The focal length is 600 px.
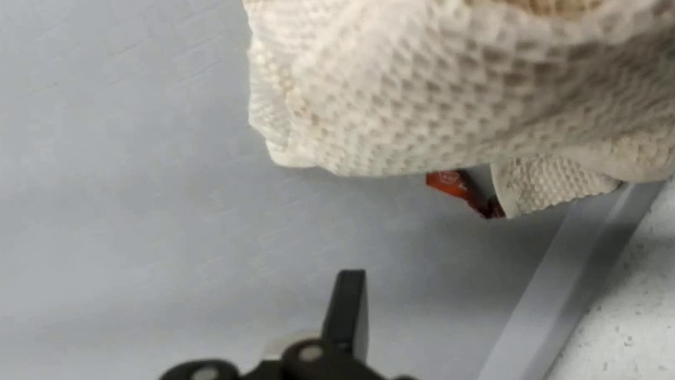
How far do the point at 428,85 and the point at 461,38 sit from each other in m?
0.016

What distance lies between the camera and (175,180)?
243 mm

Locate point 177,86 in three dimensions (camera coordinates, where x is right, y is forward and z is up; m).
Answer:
(-0.056, 0.227, 0.037)

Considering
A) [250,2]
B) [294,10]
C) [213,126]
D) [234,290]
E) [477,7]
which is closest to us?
[477,7]

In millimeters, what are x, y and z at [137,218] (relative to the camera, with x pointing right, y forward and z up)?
(-79, 251, -12)

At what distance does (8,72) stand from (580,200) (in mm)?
215

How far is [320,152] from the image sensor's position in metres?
0.177

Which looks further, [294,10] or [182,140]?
[182,140]

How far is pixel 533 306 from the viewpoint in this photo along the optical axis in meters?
0.241

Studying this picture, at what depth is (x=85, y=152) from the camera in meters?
0.243

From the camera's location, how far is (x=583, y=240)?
22.4 cm

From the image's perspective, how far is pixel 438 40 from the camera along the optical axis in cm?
10.8

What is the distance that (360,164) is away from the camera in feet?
0.536

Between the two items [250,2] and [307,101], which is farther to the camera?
[250,2]

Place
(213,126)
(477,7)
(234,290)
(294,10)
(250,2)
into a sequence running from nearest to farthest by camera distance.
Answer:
(477,7) → (294,10) → (250,2) → (213,126) → (234,290)

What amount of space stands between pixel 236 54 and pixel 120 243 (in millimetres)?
94

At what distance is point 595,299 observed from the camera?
0.245 meters

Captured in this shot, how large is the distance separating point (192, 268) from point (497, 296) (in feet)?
0.419

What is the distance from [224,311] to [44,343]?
84 millimetres

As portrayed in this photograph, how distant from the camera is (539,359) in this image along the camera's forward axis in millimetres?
239

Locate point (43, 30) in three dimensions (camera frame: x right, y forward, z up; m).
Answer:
(-0.100, 0.226, 0.054)

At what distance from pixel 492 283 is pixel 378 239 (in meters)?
0.051
